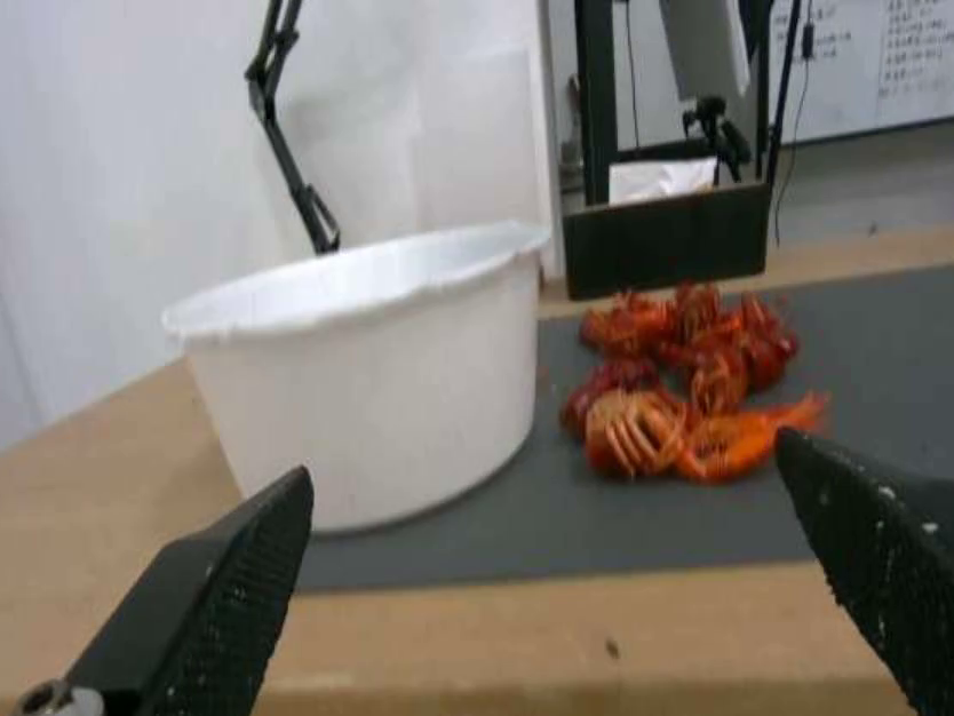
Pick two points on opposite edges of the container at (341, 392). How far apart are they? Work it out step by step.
Actual size ~ 17.9 cm
Opposite edges: (214, 423), (535, 346)
Size in pixels = sqrt((535 - 214)**2 + (423 - 346)**2) = 330 px
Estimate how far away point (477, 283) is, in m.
0.27
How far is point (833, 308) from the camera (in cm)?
48.8
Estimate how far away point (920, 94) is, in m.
2.48
